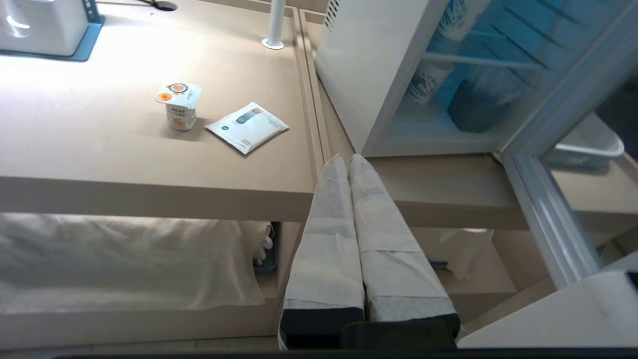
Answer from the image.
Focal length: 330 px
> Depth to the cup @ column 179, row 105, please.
Approximately 20.5 inches.
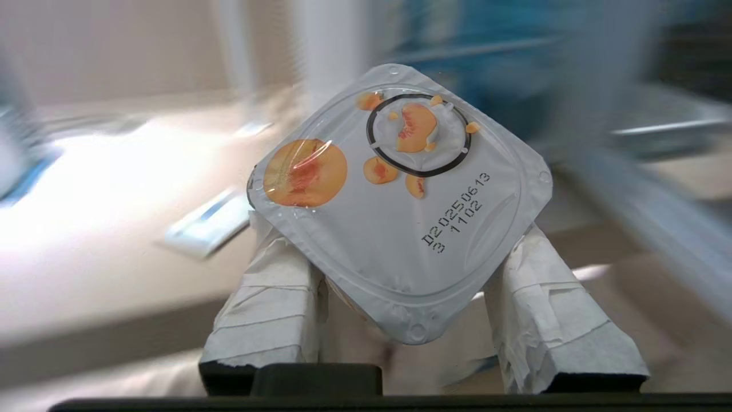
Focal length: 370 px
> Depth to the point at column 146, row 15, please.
Approximately 32.4 inches.
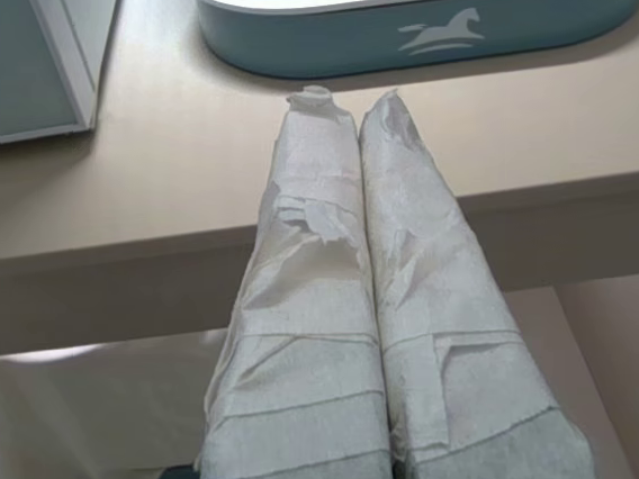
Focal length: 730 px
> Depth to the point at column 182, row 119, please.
Approximately 18.9 inches.
